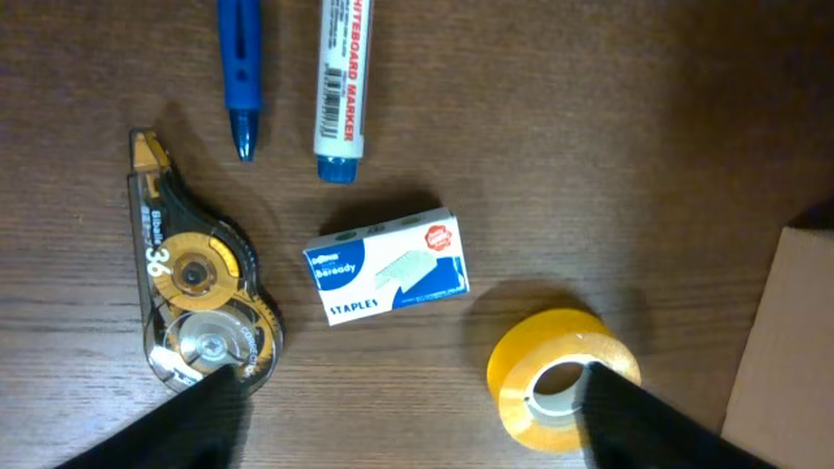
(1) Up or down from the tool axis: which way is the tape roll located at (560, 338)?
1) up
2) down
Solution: 2
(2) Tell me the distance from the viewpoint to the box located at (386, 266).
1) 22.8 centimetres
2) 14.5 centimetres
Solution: 2
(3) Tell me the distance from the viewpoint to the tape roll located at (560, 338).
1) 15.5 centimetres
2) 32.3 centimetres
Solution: 1
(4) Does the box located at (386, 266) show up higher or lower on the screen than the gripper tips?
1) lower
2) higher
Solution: 2
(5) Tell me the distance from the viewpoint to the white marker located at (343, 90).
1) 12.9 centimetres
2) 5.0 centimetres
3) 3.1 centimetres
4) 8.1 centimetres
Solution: 1
